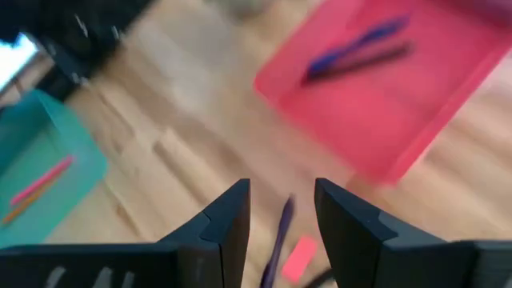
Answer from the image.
Prompt: Judging by the image, which way, down or up, should the shallow orange plastic bin seen at column 376, row 111 go to reach the pink eraser seen at column 302, row 254? Format: JSON
Response: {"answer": "down"}

Prompt: Which way must the shallow orange plastic bin seen at column 376, row 111 move, left or right in the image, to line up with the gripper? Format: JSON
Response: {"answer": "left"}

Prompt: Is the pink eraser seen at column 302, row 254 farther right than the robot hand? Format: JSON
Response: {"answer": true}

